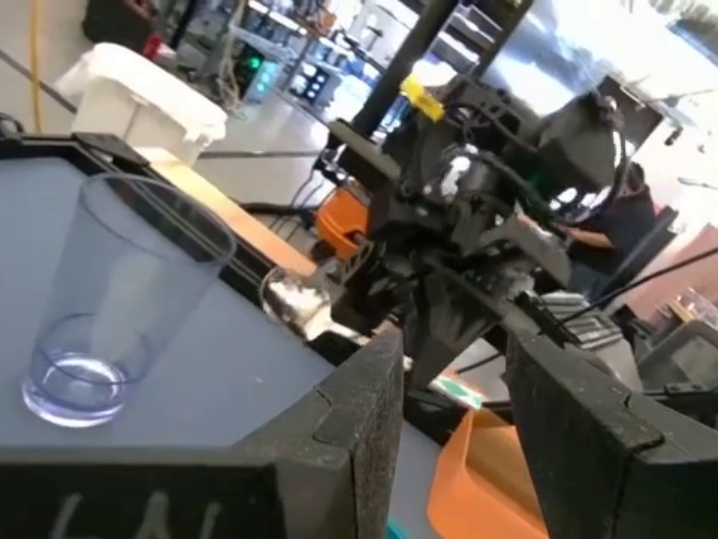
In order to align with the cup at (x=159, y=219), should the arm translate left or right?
Left
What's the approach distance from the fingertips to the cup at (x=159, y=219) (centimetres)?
19.9 cm
